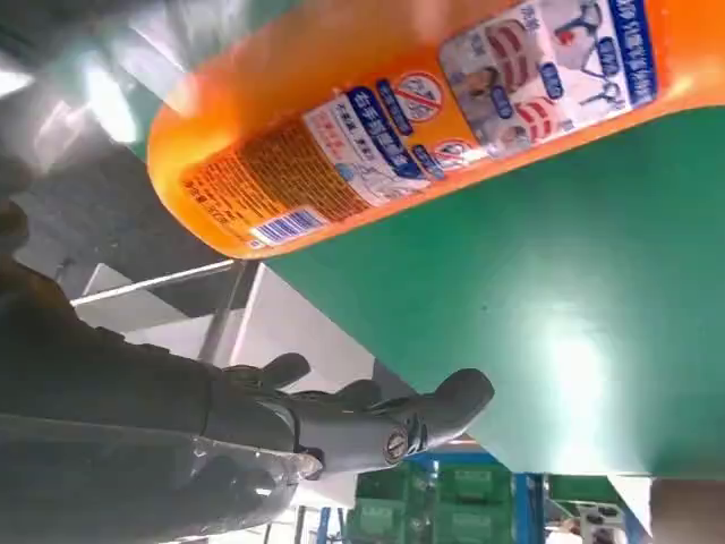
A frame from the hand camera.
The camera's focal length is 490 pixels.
Where in the image can you see a bottle? (Use "missing" if it's out of view.)
(472, 115)
Could you estimate how far the spot at pixel (578, 31) is from the camera in cm?
13 cm.
what is distance of the spot at pixel (455, 451) to the camera
[cm]
271 cm.
